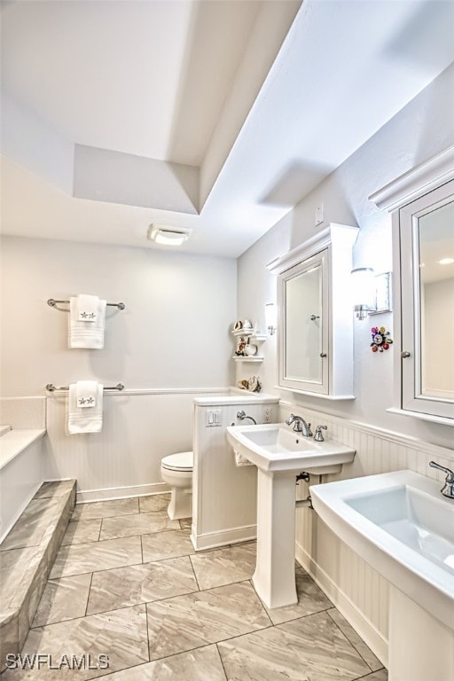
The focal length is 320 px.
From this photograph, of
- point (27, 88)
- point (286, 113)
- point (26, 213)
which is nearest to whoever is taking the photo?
point (286, 113)

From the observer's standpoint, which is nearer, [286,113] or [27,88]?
[286,113]

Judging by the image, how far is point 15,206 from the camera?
220 centimetres

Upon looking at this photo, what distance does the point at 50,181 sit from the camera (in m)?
1.91

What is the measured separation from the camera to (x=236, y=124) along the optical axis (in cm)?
151

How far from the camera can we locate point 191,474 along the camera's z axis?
2.45 meters

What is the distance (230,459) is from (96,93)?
234 cm

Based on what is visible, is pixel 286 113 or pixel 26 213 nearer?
pixel 286 113

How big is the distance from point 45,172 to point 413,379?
7.28 feet

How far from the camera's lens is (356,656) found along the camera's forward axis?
1.35 metres

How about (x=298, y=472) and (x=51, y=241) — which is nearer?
(x=298, y=472)

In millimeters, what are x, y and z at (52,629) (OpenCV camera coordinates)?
(-817, 1354, 1480)

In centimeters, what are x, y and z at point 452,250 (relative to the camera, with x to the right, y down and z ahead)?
(79, -32, 111)

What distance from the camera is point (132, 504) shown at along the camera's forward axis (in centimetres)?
281

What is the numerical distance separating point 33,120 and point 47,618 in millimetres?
2608

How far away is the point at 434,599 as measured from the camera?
2.28ft

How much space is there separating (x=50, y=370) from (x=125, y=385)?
65 cm

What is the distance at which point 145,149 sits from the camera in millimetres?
2078

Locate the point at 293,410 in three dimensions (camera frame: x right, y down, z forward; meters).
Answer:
(0.46, 0.48, 2.18)

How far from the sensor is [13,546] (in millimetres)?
1784

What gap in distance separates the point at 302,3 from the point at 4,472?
2.65m

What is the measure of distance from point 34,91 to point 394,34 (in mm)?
1680

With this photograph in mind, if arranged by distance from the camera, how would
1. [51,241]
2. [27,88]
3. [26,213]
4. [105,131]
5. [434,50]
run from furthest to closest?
1. [51,241]
2. [26,213]
3. [105,131]
4. [27,88]
5. [434,50]
